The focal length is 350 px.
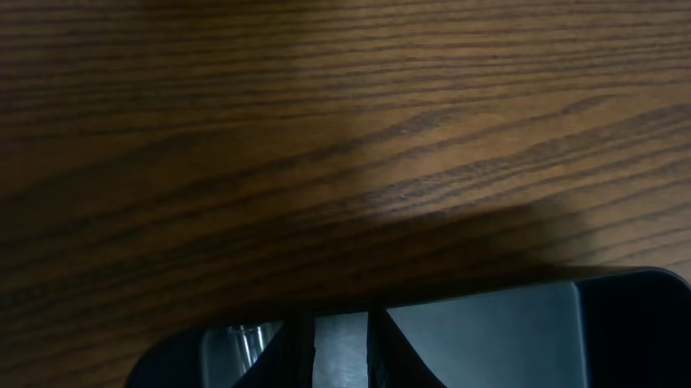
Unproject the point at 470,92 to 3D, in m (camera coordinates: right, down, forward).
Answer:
(0.058, -0.045, 0.153)

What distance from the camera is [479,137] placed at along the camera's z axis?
154 millimetres

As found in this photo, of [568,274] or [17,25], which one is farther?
[568,274]

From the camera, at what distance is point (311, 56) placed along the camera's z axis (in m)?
0.144

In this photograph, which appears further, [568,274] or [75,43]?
[568,274]

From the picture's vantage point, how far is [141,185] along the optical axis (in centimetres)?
13.6

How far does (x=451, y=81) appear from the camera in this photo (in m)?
0.152

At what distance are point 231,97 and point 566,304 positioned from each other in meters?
0.169

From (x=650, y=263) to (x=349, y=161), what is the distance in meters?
0.155

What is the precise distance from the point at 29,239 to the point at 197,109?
80 millimetres

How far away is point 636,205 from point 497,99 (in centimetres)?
8.7

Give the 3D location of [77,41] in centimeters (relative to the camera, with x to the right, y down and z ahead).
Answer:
(-10.1, -5.9, 13.3)

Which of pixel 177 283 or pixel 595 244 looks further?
pixel 595 244

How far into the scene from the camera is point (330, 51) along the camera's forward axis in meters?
0.145

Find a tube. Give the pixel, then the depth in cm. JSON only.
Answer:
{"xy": [251, 340], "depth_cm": 13.8}

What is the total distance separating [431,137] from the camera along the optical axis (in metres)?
0.151

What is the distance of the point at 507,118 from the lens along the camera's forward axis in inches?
6.14

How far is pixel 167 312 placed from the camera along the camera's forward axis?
5.44 inches
